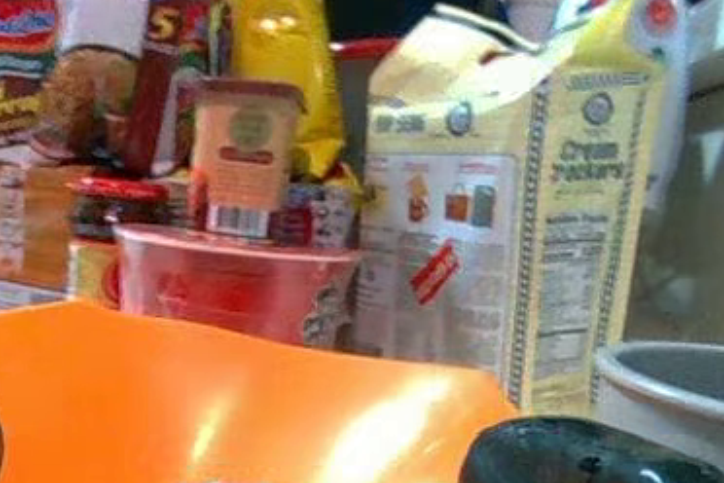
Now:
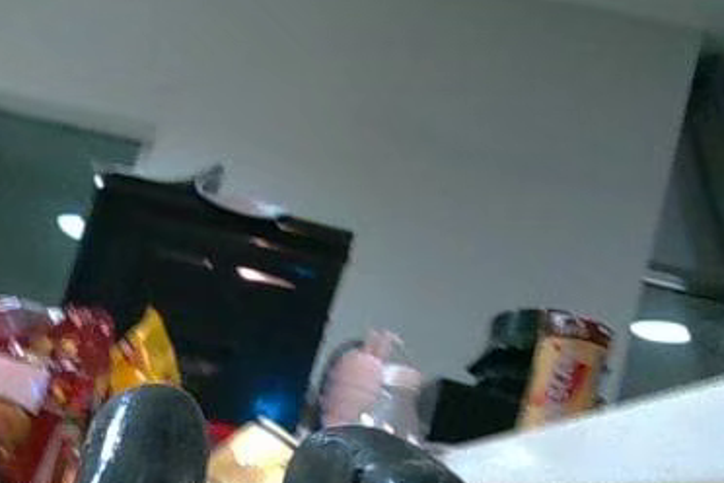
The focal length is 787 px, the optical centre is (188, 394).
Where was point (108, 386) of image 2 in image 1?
[224, 6]
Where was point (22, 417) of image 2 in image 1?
[124, 65]
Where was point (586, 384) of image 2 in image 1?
out of view
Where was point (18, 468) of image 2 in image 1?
[132, 131]
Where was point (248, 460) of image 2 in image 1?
[427, 61]
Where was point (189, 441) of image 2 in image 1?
on the gripper
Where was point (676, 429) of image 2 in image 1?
out of view
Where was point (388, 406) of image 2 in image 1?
out of view
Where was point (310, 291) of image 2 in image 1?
out of view
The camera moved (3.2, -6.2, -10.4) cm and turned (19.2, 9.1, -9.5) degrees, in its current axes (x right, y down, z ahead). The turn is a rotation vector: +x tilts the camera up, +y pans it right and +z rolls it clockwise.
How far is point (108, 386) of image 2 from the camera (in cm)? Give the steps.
Match in image 1: (224, 6)
Lens distortion: small
Corrected for the turn = (224, 6) rotated by (-19.2, -9.1, 9.5) degrees = (138, 296)
Parallax in y = 296 − 386 = -90 px
Pixels from centre = 296 − 394 = -98 px
Depth = (focal length × move down − pixels from centre × move ahead) / parallax = (787 × (-6.2) − (-98) × (-10.4)) / (-90) = (-4879.4 − 1019.2) / (-90) = -5898.6 / (-90) = 65.5 cm
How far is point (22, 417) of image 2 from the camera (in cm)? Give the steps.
Match in image 1: (124, 65)
Lens distortion: small
Corrected for the turn = (124, 65) rotated by (-19.2, -9.1, 9.5) degrees = (37, 326)
Parallax in y = 326 − 417 = -91 px
Pixels from centre = 326 − 394 = -68 px
Depth = (focal length × move down − pixels from centre × move ahead) / parallax = (787 × (-6.2) − (-68) × (-10.4)) / (-91) = (-4879.4 − 707.2) / (-91) = -5586.6 / (-91) = 61.4 cm
